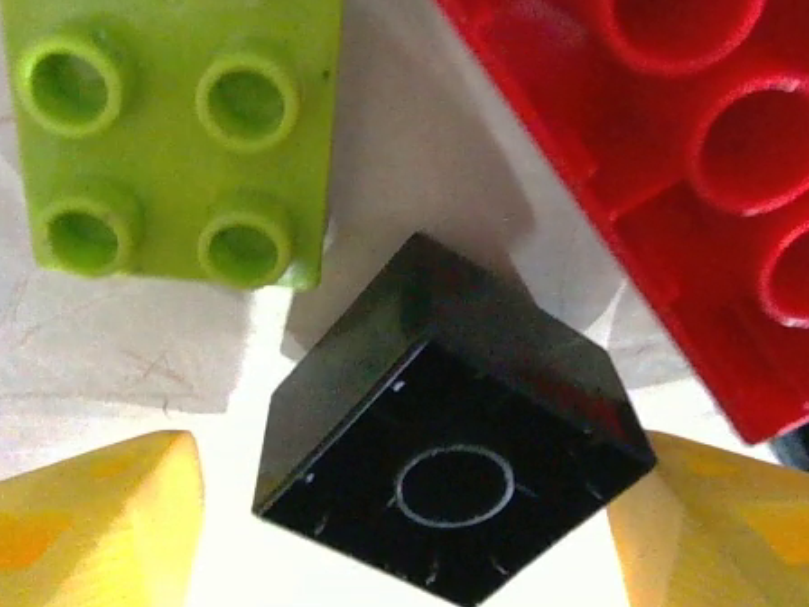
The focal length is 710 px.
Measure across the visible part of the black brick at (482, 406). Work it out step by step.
True span ≈ 3.7 cm
Opposite edges: (350, 555), (558, 322)
Span in pixels = √((558 − 350)² + (555 − 322)²) = 312 px
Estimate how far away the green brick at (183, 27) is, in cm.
6.5
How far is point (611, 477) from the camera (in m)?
0.079
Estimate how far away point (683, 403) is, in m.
0.104
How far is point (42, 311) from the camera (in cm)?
9.2
